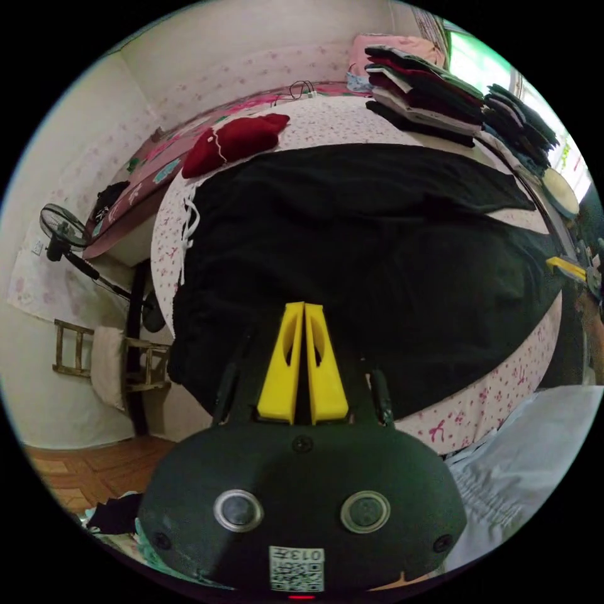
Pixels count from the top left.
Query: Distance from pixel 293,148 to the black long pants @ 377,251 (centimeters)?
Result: 32.9 cm
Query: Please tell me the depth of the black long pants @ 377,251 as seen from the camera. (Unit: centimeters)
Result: 19.2 cm
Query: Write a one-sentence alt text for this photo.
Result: A gripper with yellow fingers faces black pants laid out on a floral-patterned surface in a bedroom.
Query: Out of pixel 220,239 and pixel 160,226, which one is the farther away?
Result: pixel 160,226
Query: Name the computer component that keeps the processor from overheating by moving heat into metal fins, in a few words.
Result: A heat sink
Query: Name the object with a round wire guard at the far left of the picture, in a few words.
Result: An electric fan
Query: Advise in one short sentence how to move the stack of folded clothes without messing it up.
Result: Support the stack from underneath and keep it level so the folded layers don't slide apart.
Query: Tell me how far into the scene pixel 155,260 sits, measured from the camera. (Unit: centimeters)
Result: 26.2 cm
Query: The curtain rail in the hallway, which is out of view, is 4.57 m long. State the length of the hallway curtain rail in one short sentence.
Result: The hallway curtain rail is 4.57 m long.
